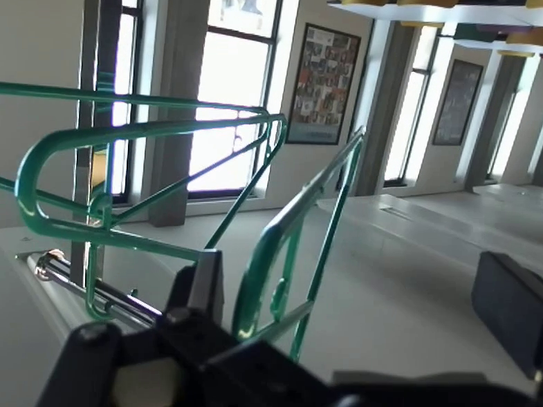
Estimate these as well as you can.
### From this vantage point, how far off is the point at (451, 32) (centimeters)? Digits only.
584.4

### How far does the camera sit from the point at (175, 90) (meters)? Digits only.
4.043

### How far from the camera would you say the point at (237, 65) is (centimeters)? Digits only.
472.6

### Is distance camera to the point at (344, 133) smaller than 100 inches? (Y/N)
N.

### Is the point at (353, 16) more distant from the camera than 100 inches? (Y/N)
Y.

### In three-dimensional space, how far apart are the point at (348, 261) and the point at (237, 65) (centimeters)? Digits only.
223.7

